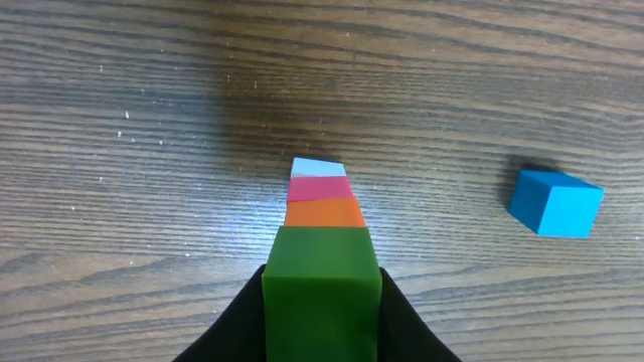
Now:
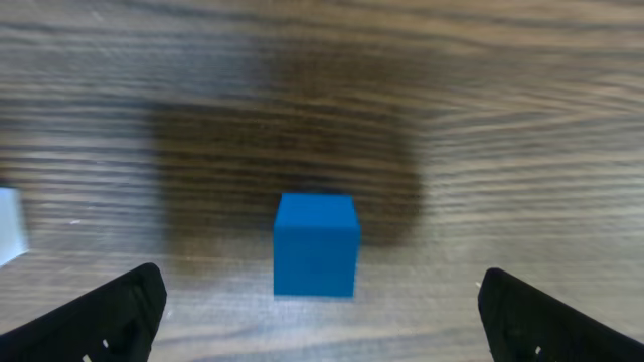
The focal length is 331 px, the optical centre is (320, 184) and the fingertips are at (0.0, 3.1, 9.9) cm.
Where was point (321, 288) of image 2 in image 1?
[571, 229]
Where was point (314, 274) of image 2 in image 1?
[570, 219]
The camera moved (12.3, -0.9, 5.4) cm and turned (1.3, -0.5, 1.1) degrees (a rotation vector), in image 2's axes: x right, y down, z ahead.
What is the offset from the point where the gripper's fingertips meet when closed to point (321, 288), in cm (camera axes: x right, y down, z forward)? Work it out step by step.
Match in image 1: (571, 229)
Lens distortion: small
Without the rotation = (571, 229) rotated by (-1.3, 0.5, -1.1) degrees = (577, 232)
Disparity in x = 577 - 321 = 256 px
Pixels from centre = 577 - 320 = 257 px
Depth = (focal length × move right - pixels from centre × move ahead) / disparity = (331 × 12.3 - 257 × 5.4) / 256 = (4071.3 - 1387.8) / 256 = 2683.5 / 256 = 10.5 cm
Right of the camera = (x - centre x) × depth / focal length = (321 - 320) × 10.5 / 331 = 0.0 cm
Down from the camera = (y - centre y) × depth / focal length = (288 - 184) × 10.5 / 331 = 3.3 cm
Offset = (right, down, depth) - fingertips = (0.0, 3.3, 10.5) - (0.0, 3.1, 9.9) = (0.0, 0.2, 0.6) cm
Would the fingertips close on that exact spot? yes
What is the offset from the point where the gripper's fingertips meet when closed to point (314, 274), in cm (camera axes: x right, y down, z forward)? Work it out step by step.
Match in image 1: (570, 219)
Lens distortion: small
Without the rotation = (570, 219) rotated by (-1.3, 0.5, -1.1) degrees = (576, 222)
Disparity in x = 576 - 314 = 262 px
Pixels from centre = 576 - 320 = 256 px
Depth = (focal length × move right - pixels from centre × move ahead) / disparity = (331 × 12.3 - 256 × 5.4) / 262 = (4071.3 - 1382.4) / 262 = 2688.9 / 262 = 10.3 cm
Right of the camera = (x - centre x) × depth / focal length = (314 - 320) × 10.3 / 331 = -0.2 cm
Down from the camera = (y - centre y) × depth / focal length = (274 - 184) × 10.3 / 331 = 2.8 cm
Offset = (right, down, depth) - fingertips = (-0.2, 2.8, 10.3) - (0.0, 3.1, 9.9) = (-0.2, -0.3, 0.4) cm
Would the fingertips close on that exact spot? yes
